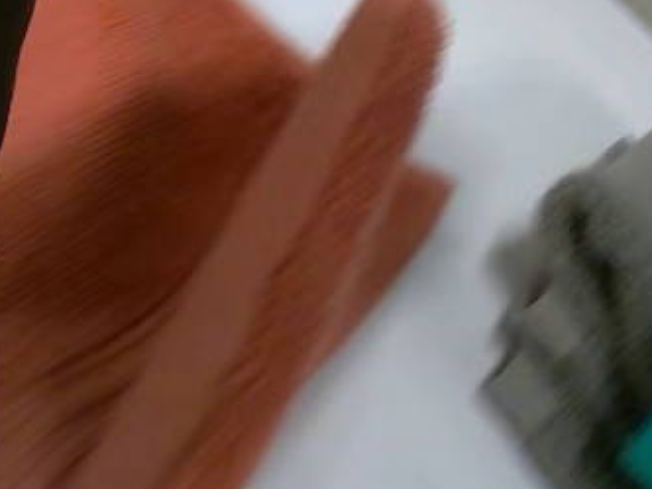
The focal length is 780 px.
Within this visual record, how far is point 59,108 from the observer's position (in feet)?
0.704

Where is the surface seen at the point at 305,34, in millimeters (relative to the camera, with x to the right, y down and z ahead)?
(-8, -83, 300)

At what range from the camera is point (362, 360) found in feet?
0.750

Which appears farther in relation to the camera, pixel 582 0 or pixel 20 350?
pixel 582 0

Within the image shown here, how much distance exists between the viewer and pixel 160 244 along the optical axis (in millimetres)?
208

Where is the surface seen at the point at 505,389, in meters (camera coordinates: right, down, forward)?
(0.056, 0.045, 0.240)

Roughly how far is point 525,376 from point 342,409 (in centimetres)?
6.1

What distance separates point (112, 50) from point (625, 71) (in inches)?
14.27

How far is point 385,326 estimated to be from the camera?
0.241 m

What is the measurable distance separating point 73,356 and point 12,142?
0.060 m

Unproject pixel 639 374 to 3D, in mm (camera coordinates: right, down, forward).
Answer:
(93, 38, 227)

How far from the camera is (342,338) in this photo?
0.751 feet

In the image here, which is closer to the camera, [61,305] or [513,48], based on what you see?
[61,305]

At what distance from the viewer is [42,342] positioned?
0.179 meters

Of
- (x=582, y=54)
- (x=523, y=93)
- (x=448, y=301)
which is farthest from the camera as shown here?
(x=582, y=54)

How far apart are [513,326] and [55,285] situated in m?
0.156

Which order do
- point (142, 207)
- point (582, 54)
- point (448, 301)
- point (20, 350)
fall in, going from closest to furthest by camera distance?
point (20, 350) → point (142, 207) → point (448, 301) → point (582, 54)

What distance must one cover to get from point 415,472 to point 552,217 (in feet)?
0.289

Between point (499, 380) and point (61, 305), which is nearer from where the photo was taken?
point (61, 305)

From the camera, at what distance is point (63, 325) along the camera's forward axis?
0.184 m

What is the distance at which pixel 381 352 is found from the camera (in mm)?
235

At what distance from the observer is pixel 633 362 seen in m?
0.227

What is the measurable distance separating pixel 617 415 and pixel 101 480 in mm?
149
